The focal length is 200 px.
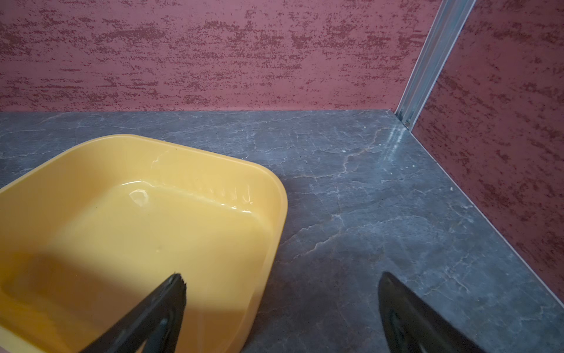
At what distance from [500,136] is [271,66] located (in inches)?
14.78

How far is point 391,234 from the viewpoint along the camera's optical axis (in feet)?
0.728

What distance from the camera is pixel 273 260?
0.133 m

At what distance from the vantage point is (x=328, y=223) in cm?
23.0

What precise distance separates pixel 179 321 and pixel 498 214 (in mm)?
409

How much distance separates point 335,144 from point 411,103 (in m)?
0.224

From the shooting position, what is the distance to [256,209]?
0.749 feet

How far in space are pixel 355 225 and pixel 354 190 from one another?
53 millimetres

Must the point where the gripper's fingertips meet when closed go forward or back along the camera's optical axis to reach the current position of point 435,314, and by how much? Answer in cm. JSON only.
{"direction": "back", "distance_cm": 2.7}

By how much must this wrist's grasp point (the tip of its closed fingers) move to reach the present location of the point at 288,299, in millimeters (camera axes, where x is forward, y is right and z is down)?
(81, 9, 55)

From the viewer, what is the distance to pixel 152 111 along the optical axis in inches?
15.99

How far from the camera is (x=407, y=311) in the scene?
0.242 feet

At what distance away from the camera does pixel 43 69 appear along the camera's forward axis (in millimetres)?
382

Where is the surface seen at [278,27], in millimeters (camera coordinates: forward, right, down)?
(351, 0, -240)

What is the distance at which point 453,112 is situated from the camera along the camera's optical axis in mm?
351

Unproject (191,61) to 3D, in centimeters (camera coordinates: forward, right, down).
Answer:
(38.1, -16.6, -19.9)

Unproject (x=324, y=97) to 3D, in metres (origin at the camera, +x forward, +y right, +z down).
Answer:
(0.438, 0.103, -0.154)

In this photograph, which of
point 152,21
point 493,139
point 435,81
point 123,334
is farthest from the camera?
point 435,81

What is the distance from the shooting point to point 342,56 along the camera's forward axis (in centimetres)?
38.5

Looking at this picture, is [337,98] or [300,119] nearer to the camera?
[300,119]

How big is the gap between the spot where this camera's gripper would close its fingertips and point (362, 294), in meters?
0.125

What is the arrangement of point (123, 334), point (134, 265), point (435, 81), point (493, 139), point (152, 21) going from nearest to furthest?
point (123, 334) → point (134, 265) → point (493, 139) → point (152, 21) → point (435, 81)

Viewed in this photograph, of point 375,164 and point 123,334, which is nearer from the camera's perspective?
point 123,334

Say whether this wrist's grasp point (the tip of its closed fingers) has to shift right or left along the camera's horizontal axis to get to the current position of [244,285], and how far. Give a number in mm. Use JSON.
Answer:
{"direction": "left", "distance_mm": 31}

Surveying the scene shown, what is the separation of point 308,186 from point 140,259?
204 millimetres

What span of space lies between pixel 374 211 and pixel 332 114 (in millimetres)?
222
